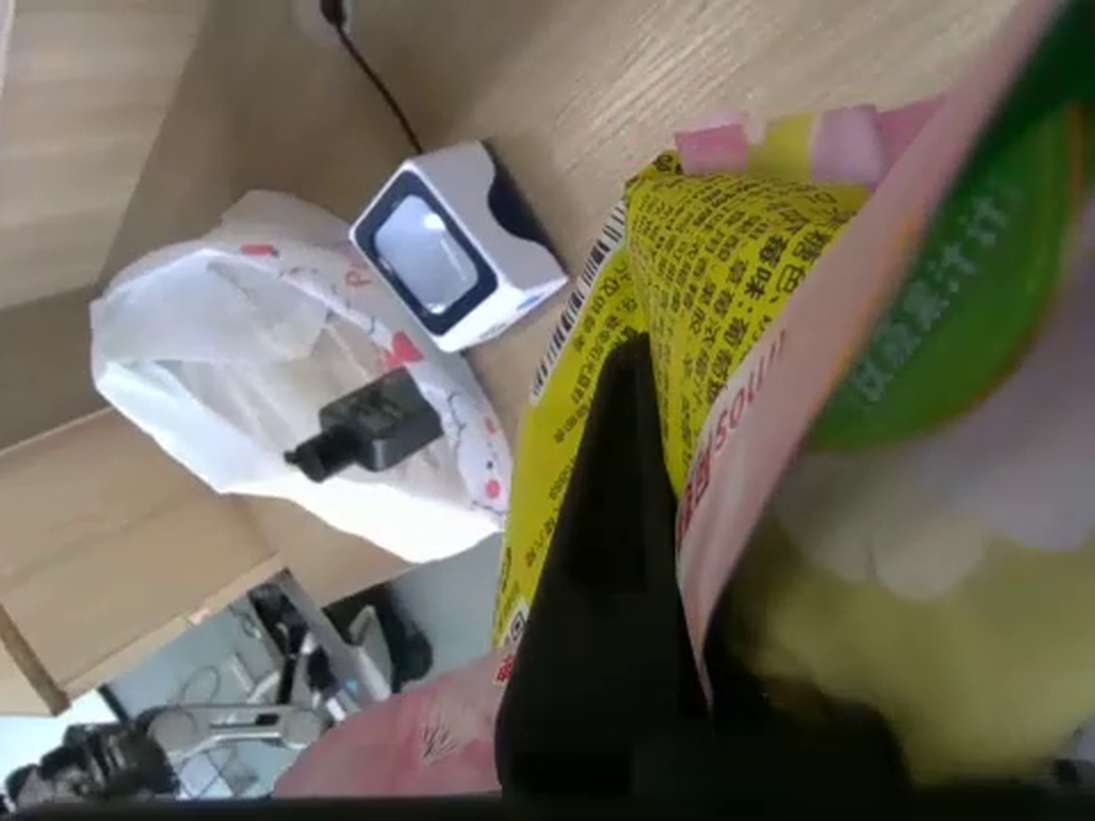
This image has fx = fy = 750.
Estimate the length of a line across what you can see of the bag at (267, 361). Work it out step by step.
True span ≈ 31.2 cm
Edges: (168, 249), (442, 558)
Apparent span = √((442 - 168)² + (558 - 249)²) = 413 px
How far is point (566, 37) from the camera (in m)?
0.43
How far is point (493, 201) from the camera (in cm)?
47.0
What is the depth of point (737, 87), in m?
0.39
